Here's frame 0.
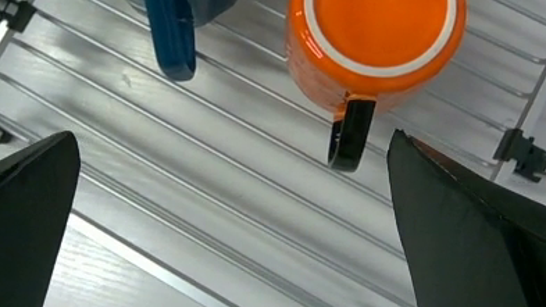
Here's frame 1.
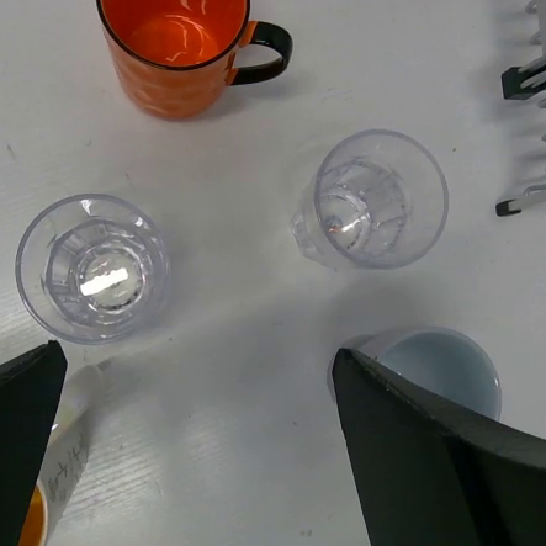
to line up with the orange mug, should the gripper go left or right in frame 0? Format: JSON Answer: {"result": "right"}
